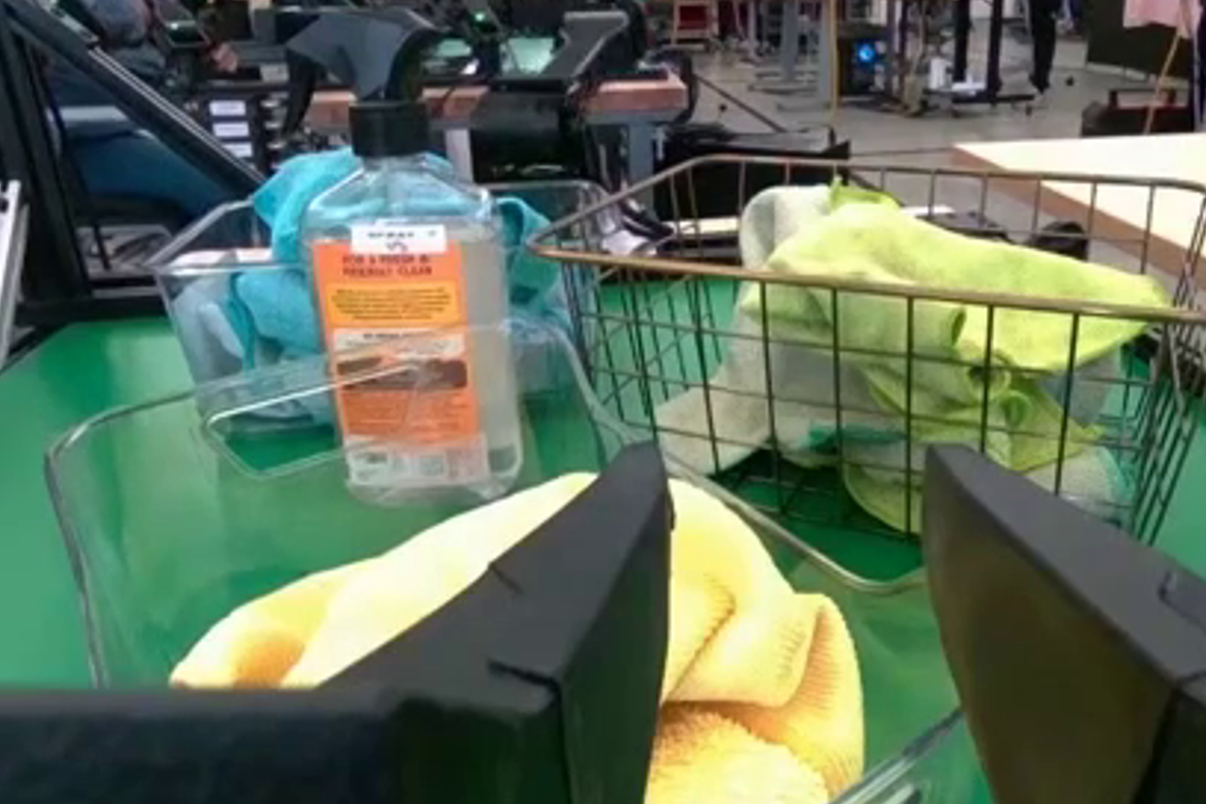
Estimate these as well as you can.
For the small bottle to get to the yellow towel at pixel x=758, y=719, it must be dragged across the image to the right.
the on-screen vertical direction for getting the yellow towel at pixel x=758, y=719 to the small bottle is up
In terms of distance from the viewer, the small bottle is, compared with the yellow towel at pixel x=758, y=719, farther.
